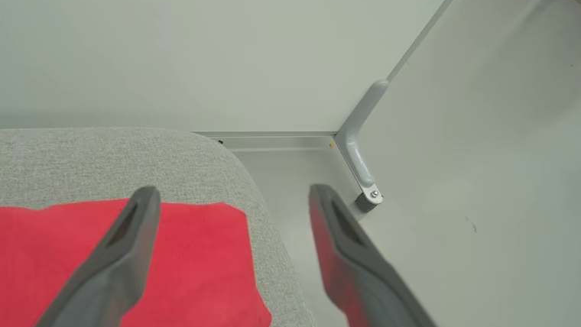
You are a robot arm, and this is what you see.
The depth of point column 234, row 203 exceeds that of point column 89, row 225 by 10.4 centimeters.
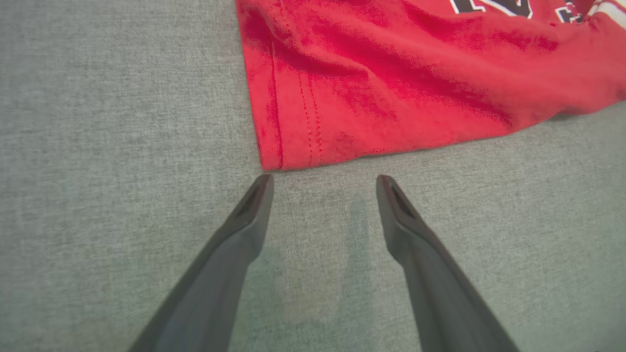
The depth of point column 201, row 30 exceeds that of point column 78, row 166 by 2.1 centimeters.
